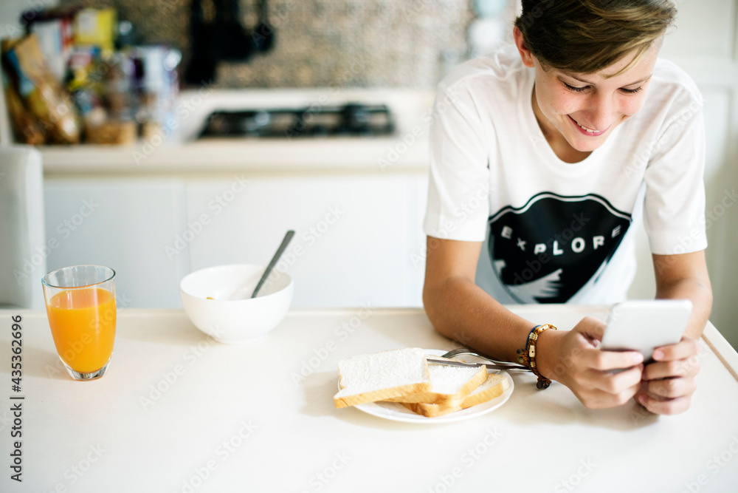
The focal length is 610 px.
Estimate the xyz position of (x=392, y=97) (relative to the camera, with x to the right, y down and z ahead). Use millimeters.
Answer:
(101, -624, 2576)

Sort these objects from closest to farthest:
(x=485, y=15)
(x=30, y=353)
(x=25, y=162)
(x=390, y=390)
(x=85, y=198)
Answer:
(x=390, y=390) → (x=30, y=353) → (x=25, y=162) → (x=85, y=198) → (x=485, y=15)

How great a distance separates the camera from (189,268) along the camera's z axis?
6.60 feet

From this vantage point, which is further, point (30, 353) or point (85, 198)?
point (85, 198)

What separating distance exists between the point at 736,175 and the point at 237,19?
1.95 m

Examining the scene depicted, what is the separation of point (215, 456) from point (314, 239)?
1292 millimetres

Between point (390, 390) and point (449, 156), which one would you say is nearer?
point (390, 390)

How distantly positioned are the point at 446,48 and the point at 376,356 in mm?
2004

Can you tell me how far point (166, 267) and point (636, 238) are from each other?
1579 mm

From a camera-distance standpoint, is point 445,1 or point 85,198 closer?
point 85,198

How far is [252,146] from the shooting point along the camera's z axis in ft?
6.49

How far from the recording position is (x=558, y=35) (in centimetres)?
85

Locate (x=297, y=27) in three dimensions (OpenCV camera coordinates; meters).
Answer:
(-0.30, -0.91, 2.54)

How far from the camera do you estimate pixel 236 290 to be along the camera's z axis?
1074mm

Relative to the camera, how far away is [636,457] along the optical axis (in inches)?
27.1

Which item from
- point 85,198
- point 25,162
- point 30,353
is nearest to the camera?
point 30,353

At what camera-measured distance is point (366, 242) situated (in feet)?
6.49

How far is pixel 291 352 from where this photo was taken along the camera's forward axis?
3.06 ft

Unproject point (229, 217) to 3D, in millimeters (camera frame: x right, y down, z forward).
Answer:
(-443, -92, 1951)

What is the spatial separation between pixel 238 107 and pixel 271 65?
0.80 feet

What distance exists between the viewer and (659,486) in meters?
0.65

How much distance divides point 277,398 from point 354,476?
0.19 m

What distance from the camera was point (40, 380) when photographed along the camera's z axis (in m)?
0.86
